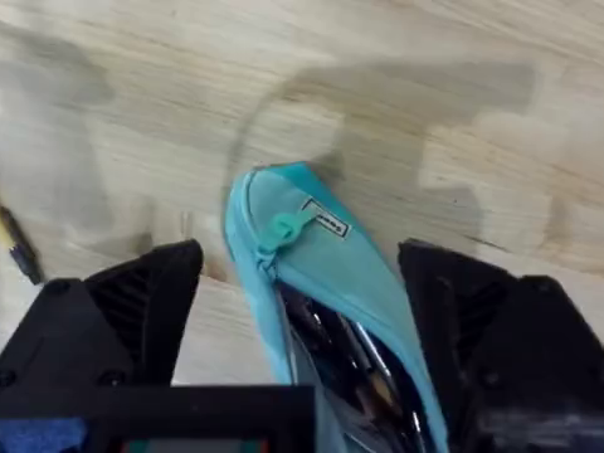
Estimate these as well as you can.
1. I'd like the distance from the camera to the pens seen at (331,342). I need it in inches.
about 12.5 inches
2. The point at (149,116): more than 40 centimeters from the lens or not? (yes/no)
no
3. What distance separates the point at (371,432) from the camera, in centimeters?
about 31.1 centimeters
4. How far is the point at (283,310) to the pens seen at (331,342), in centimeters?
about 7.6 centimeters
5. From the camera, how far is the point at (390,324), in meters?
about 0.256 meters
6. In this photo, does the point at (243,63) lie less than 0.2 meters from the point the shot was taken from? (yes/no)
no
